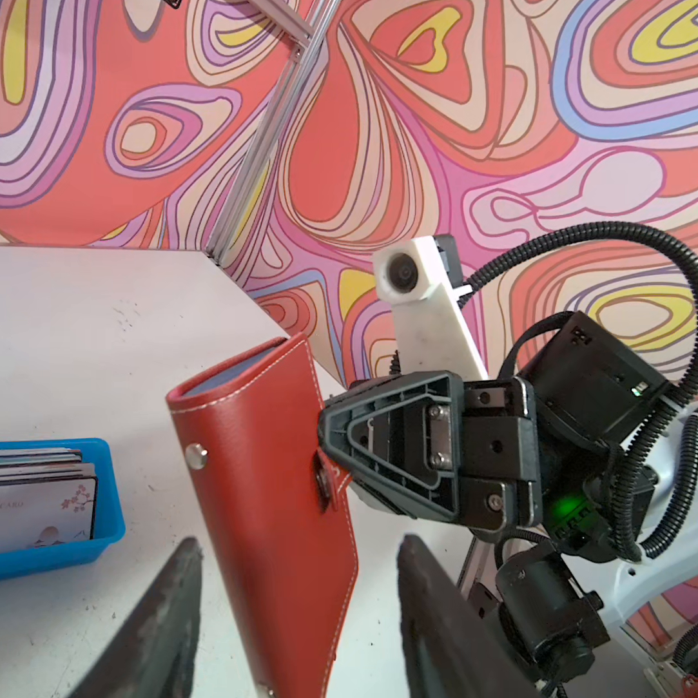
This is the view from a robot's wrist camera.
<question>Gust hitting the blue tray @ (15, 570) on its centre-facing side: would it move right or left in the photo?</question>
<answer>left</answer>
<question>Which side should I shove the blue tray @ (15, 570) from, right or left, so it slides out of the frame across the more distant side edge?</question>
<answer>left</answer>
